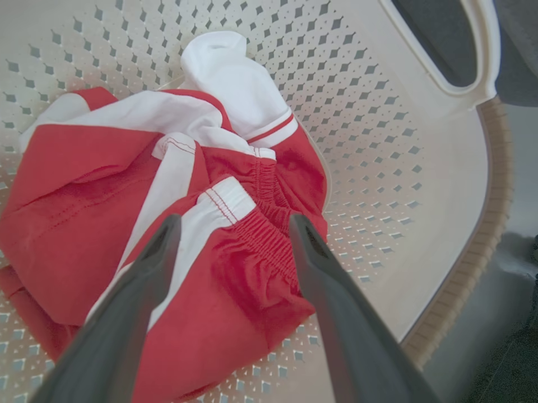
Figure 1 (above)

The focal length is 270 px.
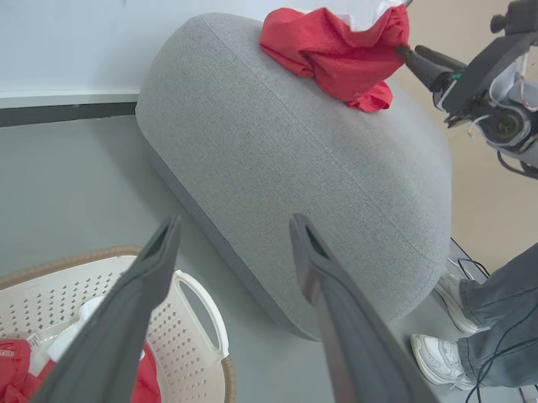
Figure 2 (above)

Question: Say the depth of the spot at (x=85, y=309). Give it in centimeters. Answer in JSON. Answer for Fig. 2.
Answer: {"answer_cm": 30.5}

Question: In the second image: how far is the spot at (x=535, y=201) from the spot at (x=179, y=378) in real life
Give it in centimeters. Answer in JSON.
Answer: {"answer_cm": 157.6}

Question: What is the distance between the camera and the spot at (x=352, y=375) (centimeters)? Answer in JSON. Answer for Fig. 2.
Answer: {"answer_cm": 6.3}

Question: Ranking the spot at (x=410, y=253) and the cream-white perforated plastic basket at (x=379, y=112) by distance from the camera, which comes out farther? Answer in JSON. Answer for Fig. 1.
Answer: {"answer": "cream-white perforated plastic basket at (x=379, y=112)"}

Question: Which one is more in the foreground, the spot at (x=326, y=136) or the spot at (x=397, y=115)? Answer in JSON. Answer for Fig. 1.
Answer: {"answer": "spot at (x=397, y=115)"}

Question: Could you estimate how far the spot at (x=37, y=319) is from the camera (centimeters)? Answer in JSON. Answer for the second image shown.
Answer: {"answer_cm": 26.6}

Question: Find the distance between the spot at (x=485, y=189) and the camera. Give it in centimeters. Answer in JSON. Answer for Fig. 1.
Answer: {"answer_cm": 14.7}

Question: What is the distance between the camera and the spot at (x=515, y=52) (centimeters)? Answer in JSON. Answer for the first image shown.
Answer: {"answer_cm": 24.5}

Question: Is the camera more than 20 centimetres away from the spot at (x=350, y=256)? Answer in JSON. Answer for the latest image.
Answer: {"answer": true}

